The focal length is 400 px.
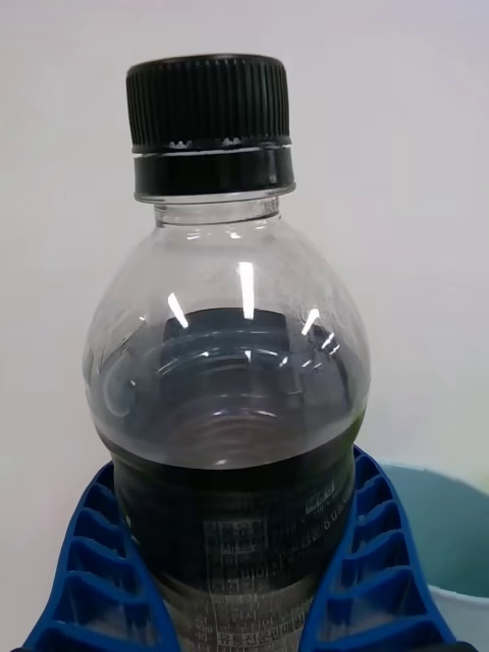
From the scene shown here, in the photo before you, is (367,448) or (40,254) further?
(367,448)

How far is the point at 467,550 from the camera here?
362 millimetres

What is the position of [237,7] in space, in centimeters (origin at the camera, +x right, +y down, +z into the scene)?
(-0.4, -26.7, 33.0)

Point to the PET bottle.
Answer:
[230,408]

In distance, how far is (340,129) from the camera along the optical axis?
341mm

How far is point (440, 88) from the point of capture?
340mm

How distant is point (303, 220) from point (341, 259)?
0.158ft

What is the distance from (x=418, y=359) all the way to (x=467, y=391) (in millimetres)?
69

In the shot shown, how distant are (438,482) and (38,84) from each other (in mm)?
505

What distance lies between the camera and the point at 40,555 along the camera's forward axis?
14.25 inches

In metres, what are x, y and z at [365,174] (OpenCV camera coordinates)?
(0.105, -0.132, 0.344)

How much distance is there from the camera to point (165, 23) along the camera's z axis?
1.069 ft

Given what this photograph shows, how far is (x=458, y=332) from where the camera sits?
0.383 metres

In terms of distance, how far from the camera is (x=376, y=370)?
0.379 m

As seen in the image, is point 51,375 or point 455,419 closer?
point 51,375

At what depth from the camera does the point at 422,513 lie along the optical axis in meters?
0.390

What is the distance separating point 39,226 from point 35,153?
5.9 cm
